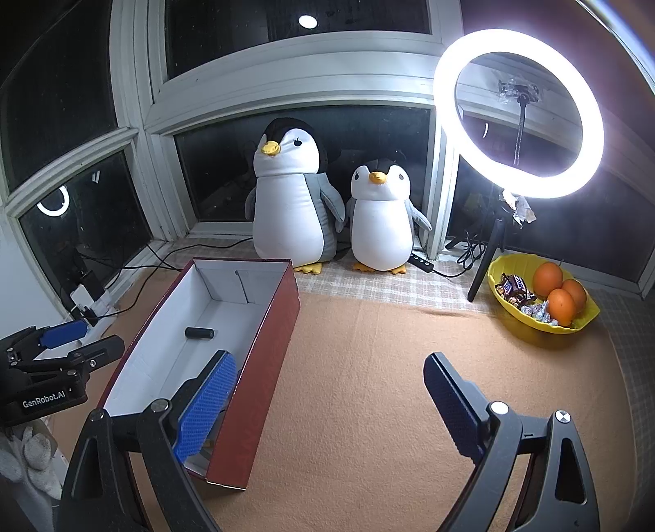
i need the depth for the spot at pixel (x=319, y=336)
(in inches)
around 15 in
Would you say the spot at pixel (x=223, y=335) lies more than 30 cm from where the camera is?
yep
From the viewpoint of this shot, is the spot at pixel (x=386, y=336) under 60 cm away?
yep
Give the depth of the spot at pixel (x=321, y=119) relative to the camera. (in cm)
around 44 cm
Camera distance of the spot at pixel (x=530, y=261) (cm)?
around 43 cm
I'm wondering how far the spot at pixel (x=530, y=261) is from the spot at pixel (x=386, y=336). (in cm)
around 38 cm
